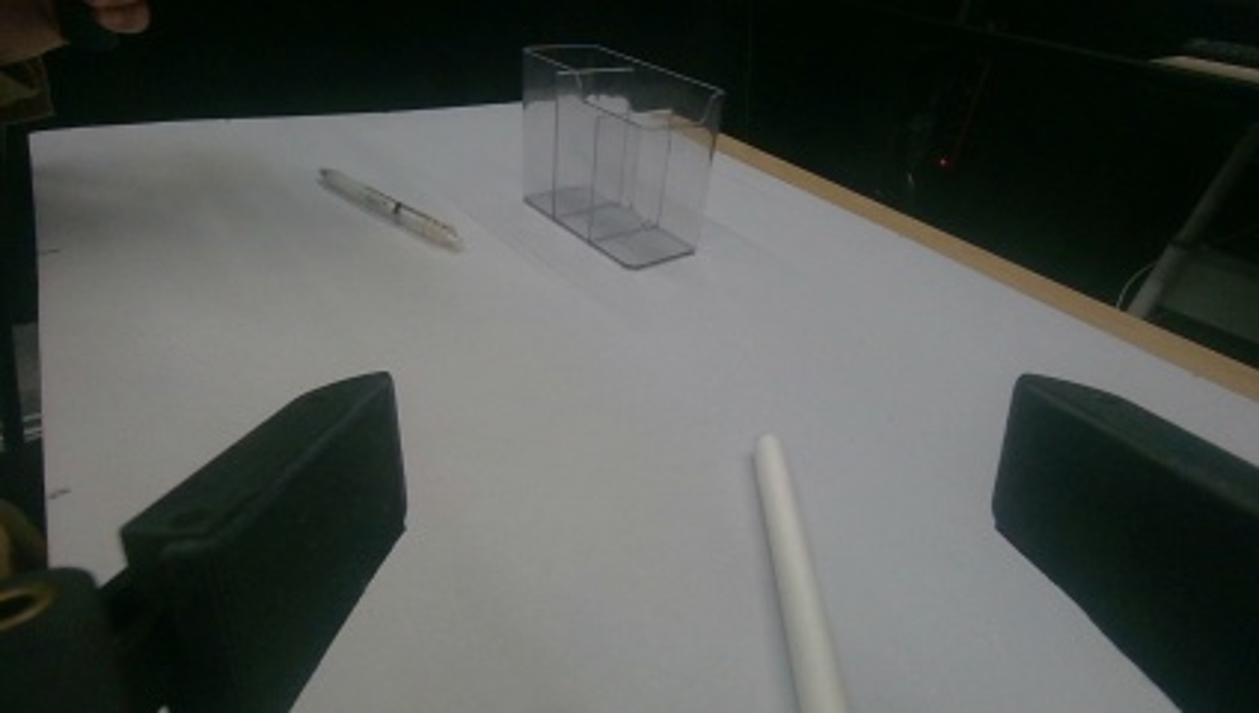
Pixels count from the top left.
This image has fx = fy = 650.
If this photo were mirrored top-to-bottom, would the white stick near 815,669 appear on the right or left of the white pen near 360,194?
right
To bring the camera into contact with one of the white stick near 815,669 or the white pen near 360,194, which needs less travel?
the white stick
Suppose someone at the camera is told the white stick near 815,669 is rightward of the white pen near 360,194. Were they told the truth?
yes
